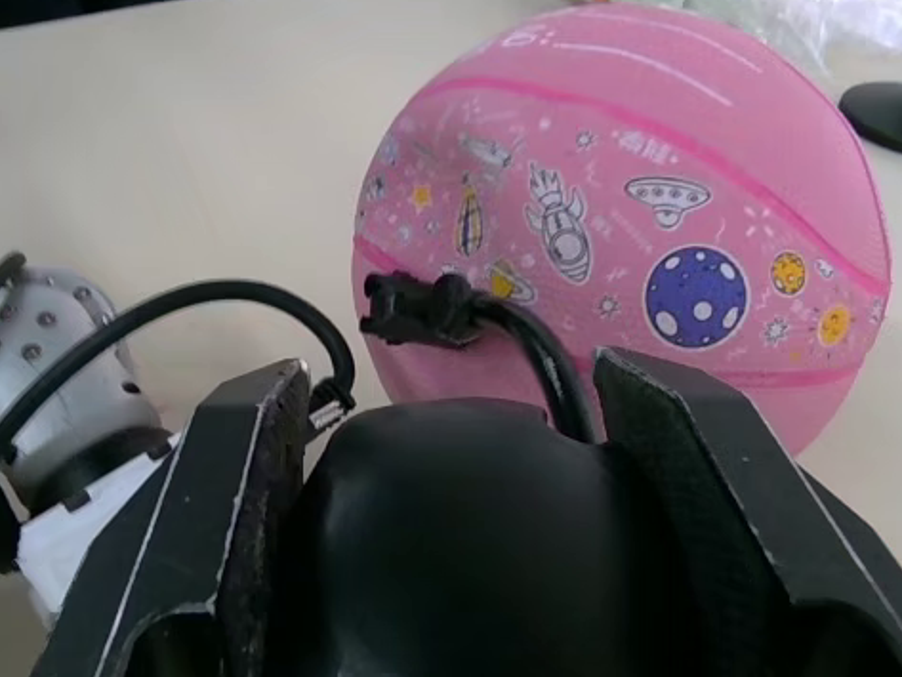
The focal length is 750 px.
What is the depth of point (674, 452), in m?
0.07
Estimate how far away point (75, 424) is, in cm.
21.1
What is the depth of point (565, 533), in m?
0.07
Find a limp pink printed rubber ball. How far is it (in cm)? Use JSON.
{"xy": [626, 170], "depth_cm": 20.0}
